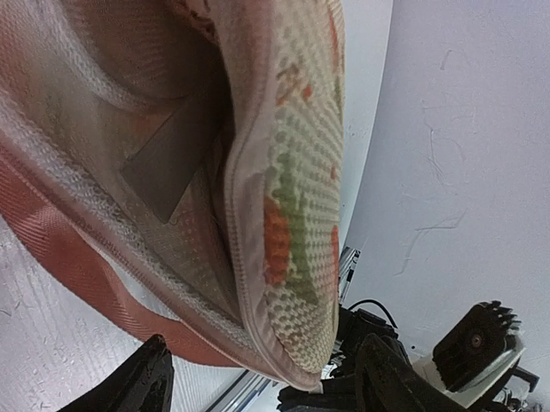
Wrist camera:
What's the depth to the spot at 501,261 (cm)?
Approximately 47.0 cm.
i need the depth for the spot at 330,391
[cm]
Maybe 13.1 cm.
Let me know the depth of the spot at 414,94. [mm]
Looks like 481 mm.
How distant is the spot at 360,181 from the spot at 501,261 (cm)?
About 35.8 cm, straight-line.
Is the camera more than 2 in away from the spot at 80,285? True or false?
true
